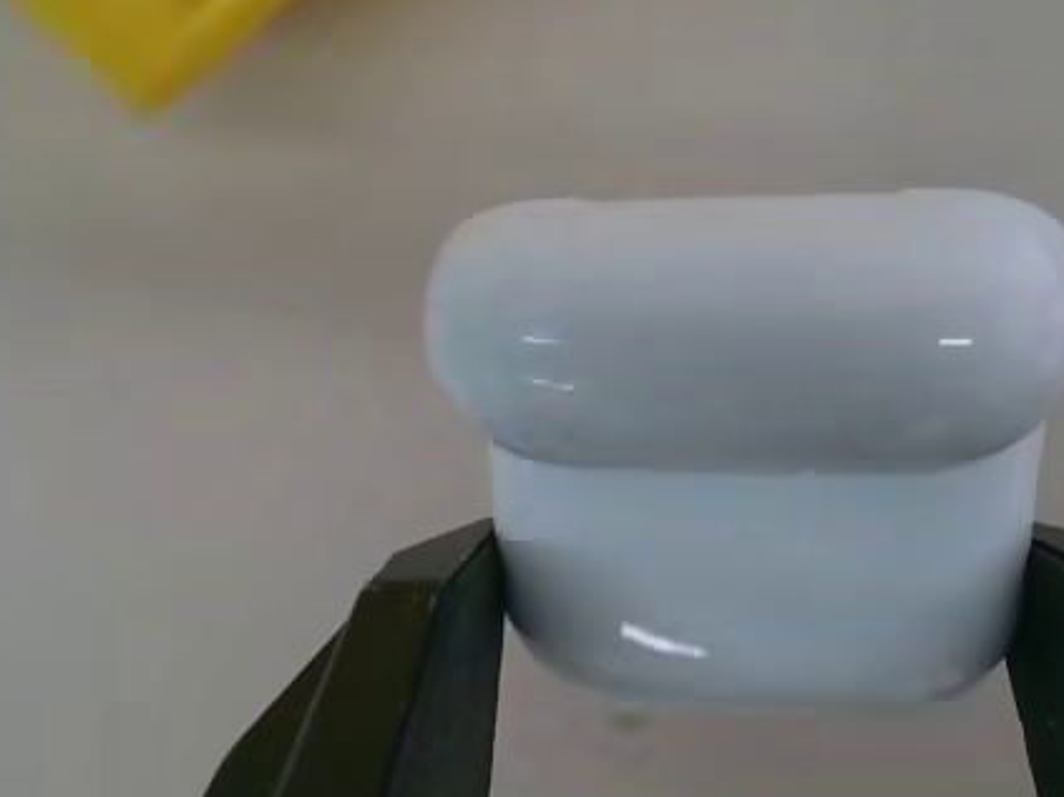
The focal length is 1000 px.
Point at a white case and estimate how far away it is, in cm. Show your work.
Location: (755, 466)
Edges: (494, 446), (1040, 446)
Apparent span = 1040 - 494 = 546 px
Physical span ≈ 4.6 cm
Distance from the camera = focal length × physical span / apparent span = 1000 × 4.6 / 546 = 8.4 cm
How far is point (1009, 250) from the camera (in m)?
0.072
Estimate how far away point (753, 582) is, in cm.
8.7
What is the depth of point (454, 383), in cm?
7.9
